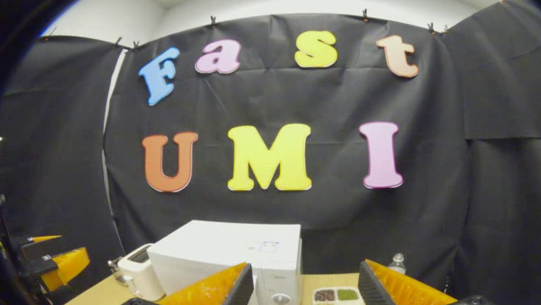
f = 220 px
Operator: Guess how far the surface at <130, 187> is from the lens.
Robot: About 0.981 m
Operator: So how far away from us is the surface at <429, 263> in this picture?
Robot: About 0.648 m
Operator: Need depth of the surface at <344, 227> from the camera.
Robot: About 0.789 m
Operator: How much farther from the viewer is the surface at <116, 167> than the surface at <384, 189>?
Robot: About 0.233 m
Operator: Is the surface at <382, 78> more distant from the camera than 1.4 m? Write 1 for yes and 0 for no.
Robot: 0
